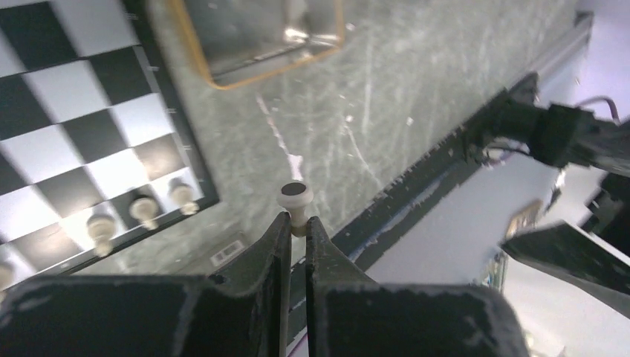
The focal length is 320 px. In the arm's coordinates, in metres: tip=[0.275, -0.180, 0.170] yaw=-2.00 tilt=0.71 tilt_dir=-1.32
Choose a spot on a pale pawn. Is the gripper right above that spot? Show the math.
Pale pawn: at (296, 201)
Going straight down, the gripper lands at: (200, 127)
Gap right in the picture: about -0.007 m (as if seen from straight overhead; perspective puts the point's pixel right of the landing spot)
Gap up in the picture: about 0.016 m (as if seen from straight overhead; perspective puts the point's pixel below the landing spot)
Picture right, in the arm's axes = (cos(yaw), sin(yaw)) = (cos(-2.00), sin(-2.00)) = (-0.416, -0.909)
Picture up, in the arm's axes = (-sin(yaw), cos(yaw)) = (0.909, -0.416)
Move = gap right * picture right + gap up * picture up = -0.007 * (-0.416, -0.909) + 0.016 * (0.909, -0.416) = (0.017, 0.000) m
Goal = tip + move = (0.275, -0.180) + (0.017, 0.000) = (0.292, -0.180) m
Distance to move = sqrt(0.017^2 + 0.000^2) = 0.017 m
Lined up (within 0.02 m)? 0.017 < 0.02, so yes
